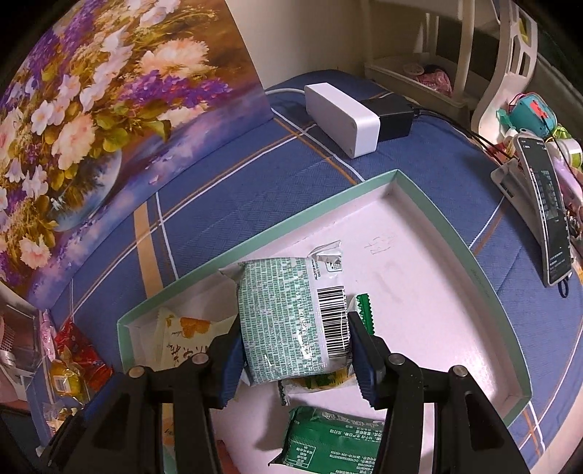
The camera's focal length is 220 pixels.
**Question:** What's the spatial distance between the green-and-white packet at x=292, y=321 and the white box at x=341, y=117 (millimeters)?
**Answer:** Best guess: 199 millimeters.

**Question:** The dark green packet at x=328, y=441 or the white box at x=341, y=117: which one is farther away from the camera?
**Answer:** Probably the white box.

**Question:** From this vantage point, how far off is the green-and-white packet at x=292, y=321 (millimeters)?
**Answer:** 97 millimeters from the camera.

**Question:** Judge whether the surface at x=259, y=158 lies more than 200 millimeters away from the camera.
**Answer:** yes

**Question:** Camera-wise, the surface at x=368, y=111 or the surface at x=288, y=92, which is closer?
**Answer:** The surface at x=368, y=111 is closer to the camera.

**Question:** In terms of depth, which comes first from the camera: the surface at x=412, y=310 or the surface at x=104, y=283?
**Answer:** The surface at x=412, y=310, by the look of it.

